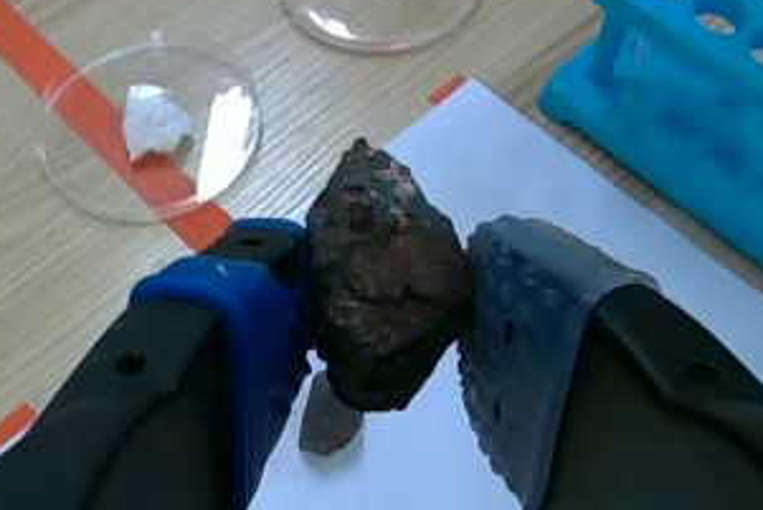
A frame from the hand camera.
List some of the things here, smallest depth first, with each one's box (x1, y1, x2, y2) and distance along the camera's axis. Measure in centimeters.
1. small gray stone: [299, 370, 362, 457], 31.7 cm
2. white chunk: [122, 84, 195, 162], 38.6 cm
3. clear petri dish: [35, 36, 261, 223], 39.9 cm

